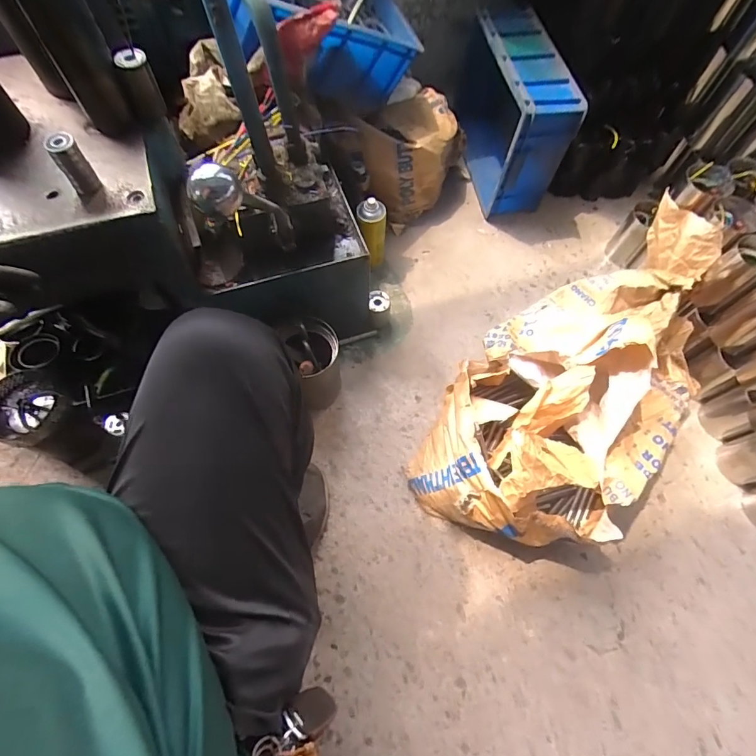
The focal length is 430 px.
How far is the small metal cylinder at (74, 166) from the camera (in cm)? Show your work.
Endpoints: (51, 133), (94, 196)
True size ≈ 9.3 cm
Size in pixels = √((94 - 51)² + (196 - 133)²) = 76 px
Depth = focal length · true size / size in pixels = 430 · 9.3 / 76 = 52.6 cm
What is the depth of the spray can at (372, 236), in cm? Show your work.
Endpoints: (372, 197), (372, 268)
True size ≈ 16.3 cm
Size in pixels = 268 - 197 = 71 px
Depth = focal length · true size / size in pixels = 430 · 16.3 / 71 = 98.7 cm
